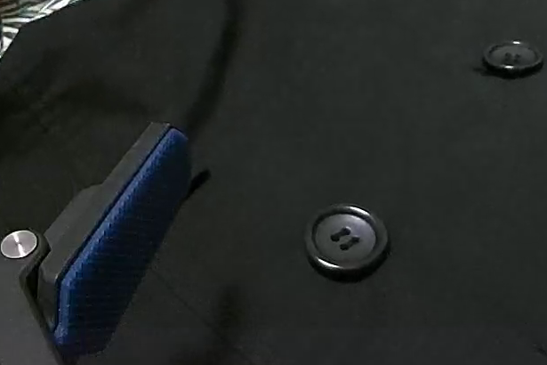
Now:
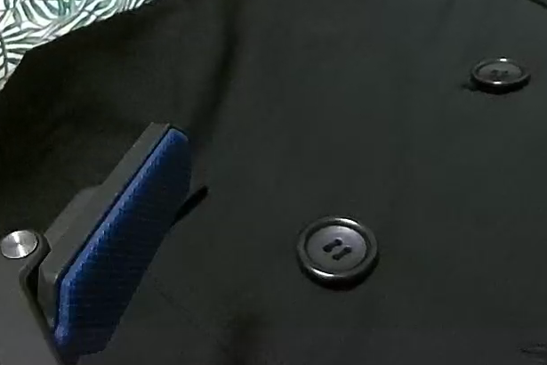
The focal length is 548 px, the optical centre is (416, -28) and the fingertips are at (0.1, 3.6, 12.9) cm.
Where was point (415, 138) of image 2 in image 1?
[425, 122]
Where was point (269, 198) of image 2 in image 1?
[274, 183]
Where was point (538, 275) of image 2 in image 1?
out of view
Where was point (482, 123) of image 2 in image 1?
[493, 108]
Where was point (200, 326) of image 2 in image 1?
[202, 318]
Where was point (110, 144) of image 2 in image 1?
[109, 125]
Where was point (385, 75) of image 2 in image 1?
[393, 55]
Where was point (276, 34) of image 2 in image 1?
[280, 9]
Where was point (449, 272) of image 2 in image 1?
[461, 266]
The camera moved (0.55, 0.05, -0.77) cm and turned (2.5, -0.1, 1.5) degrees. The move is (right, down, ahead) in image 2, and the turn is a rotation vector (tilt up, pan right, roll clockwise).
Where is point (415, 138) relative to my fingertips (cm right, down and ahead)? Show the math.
Match in image 1: (425, 122)
Lens distortion: too large to triangulate
Estimated depth ≈ 19.3 cm
Right of the camera ≈ 0.0 cm
Down from the camera ≈ 6.0 cm
From the fingertips = (right, down, depth) − fingertips = (0.0, 6.0, 19.3) − (0.1, 3.6, 12.9) = (-0.1, 2.4, 6.4) cm
Between the fingers? no
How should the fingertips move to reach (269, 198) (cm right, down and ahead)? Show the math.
Match in image 1: (274, 183)
Lens distortion: too large to triangulate
Estimated depth ≈ 16.8 cm
Right of the camera ≈ -4.9 cm
Down from the camera ≈ 7.6 cm
From the fingertips = (right, down, depth) − fingertips = (-4.9, 7.6, 16.8) − (0.1, 3.6, 12.9) = (-5.0, 4.0, 3.9) cm
Between the fingers? no
